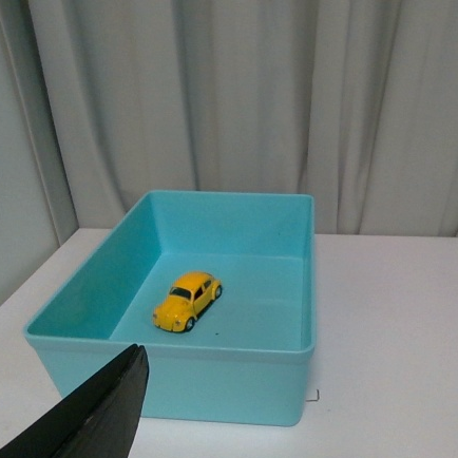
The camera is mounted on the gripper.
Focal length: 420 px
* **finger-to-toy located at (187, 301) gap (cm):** 38.9
